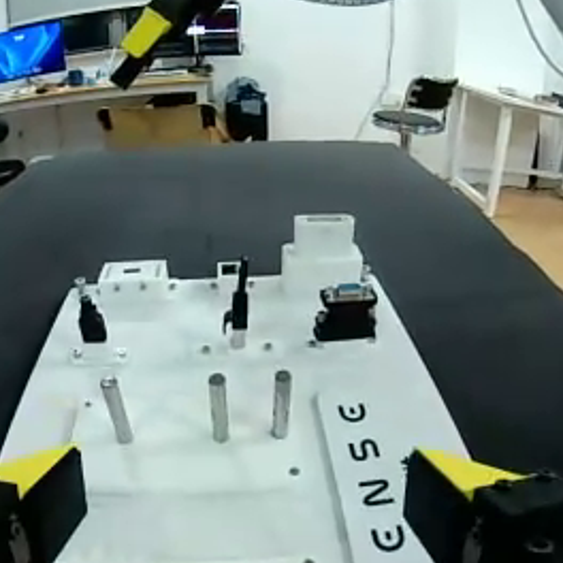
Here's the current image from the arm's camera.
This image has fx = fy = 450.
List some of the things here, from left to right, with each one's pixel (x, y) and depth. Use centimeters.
- metal peg: [111, 393]; 19.9 cm
- metal peg: [282, 397]; 20.5 cm
- black office chair: [423, 111]; 226.2 cm

